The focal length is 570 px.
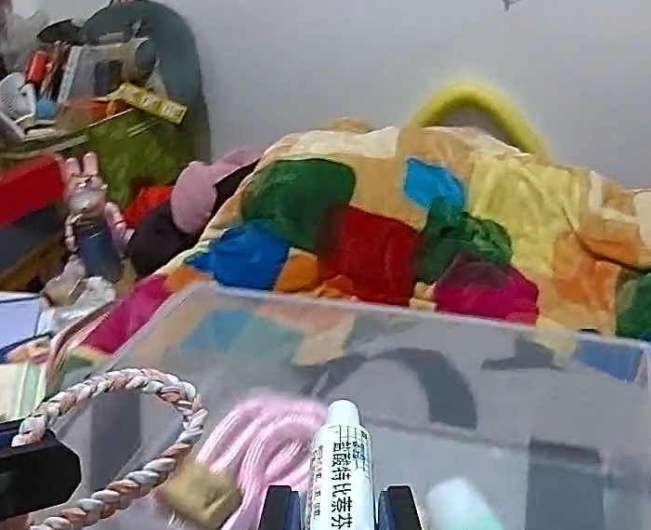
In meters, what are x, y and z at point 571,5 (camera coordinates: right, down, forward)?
(0.660, -0.741, 1.367)

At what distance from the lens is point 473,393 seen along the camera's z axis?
285 millimetres

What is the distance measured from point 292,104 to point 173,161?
16.65 inches

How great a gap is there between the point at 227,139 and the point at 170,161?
23.9 centimetres

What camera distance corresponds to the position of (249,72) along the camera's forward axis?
180.3 cm

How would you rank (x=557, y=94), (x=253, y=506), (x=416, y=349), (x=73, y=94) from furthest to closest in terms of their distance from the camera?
(x=73, y=94) > (x=557, y=94) > (x=416, y=349) > (x=253, y=506)

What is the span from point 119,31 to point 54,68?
0.257 m

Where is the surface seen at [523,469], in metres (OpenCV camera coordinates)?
(0.103, 0.103, 0.271)

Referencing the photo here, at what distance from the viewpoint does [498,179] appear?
32.35 inches

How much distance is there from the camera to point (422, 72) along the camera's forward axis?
5.352 feet

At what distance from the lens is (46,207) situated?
123.1cm

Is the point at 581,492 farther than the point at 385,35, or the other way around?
the point at 385,35

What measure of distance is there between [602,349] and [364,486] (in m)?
0.176

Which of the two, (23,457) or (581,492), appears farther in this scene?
(581,492)

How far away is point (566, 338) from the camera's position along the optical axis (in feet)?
0.828

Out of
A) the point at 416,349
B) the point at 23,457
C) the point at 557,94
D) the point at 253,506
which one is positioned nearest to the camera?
the point at 23,457

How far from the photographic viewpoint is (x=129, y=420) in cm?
27.7

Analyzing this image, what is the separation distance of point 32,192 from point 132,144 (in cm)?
56.3

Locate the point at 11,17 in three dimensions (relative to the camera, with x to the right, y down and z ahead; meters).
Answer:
(-1.133, -0.963, 1.754)

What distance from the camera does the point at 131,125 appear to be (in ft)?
5.521

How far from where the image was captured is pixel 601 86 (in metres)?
1.443

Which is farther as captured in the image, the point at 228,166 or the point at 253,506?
the point at 228,166

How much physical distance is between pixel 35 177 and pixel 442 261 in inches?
36.14
